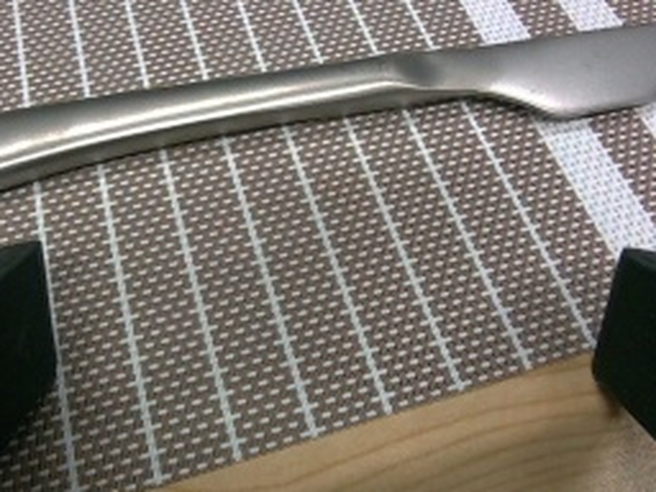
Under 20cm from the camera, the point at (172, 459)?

Yep

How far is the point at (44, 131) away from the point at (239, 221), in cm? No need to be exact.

Roughly 4cm

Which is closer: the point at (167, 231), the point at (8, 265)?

The point at (8, 265)

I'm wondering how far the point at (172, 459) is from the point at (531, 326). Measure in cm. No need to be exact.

Roughly 7cm

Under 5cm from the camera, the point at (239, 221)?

Nope

